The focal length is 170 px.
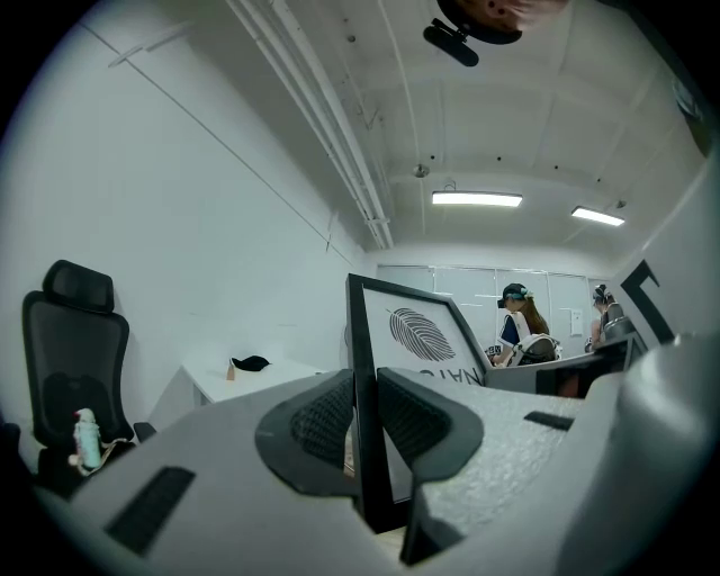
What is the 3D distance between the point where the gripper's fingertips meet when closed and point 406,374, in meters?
0.024

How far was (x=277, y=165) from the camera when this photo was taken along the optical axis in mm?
1228

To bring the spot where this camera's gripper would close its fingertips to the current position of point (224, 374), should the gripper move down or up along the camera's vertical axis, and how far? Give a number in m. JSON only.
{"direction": "down", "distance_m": 0.487}

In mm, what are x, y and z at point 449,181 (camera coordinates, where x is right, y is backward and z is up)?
(1191, -1941, 1417)

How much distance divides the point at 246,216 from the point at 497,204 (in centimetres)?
273.1

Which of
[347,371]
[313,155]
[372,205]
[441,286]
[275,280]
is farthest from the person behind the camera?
[441,286]

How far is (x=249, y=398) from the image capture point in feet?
0.204

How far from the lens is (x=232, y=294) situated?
1033 mm

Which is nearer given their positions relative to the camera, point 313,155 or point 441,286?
point 313,155

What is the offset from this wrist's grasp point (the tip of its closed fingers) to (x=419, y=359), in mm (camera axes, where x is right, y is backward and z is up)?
(43, -29, -11)

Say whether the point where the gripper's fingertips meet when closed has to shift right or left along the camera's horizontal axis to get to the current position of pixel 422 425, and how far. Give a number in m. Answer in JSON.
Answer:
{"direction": "right", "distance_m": 0.020}

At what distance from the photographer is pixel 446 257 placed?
9.493 ft

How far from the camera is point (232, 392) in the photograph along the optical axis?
25.52 inches

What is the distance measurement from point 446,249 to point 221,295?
3.269 meters

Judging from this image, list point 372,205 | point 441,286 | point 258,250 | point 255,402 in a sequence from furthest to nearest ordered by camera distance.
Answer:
point 441,286, point 372,205, point 258,250, point 255,402

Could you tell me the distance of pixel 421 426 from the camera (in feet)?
0.209

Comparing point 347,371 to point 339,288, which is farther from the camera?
point 339,288

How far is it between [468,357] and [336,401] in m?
0.142

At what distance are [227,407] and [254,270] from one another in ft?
4.539

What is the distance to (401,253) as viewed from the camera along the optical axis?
10.424 ft

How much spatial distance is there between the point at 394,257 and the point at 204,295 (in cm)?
292.6

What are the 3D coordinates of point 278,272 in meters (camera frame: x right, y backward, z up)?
(-0.730, -1.425, 0.123)

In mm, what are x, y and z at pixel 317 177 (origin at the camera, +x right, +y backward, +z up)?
(-510, -1791, 1298)

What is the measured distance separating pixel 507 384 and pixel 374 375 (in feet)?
0.486

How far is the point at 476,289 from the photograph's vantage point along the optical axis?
2639 mm

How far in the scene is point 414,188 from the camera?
2.731 m

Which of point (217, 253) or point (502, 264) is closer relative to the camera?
point (217, 253)
